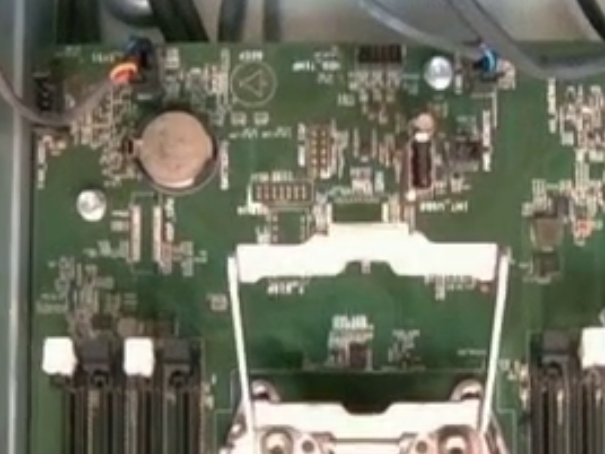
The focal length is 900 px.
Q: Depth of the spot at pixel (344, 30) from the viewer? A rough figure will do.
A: 26 cm.
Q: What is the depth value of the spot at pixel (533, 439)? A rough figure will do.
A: 23 cm.
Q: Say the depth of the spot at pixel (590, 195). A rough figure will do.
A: 24 cm.
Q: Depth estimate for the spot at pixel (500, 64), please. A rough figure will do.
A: 24 cm.
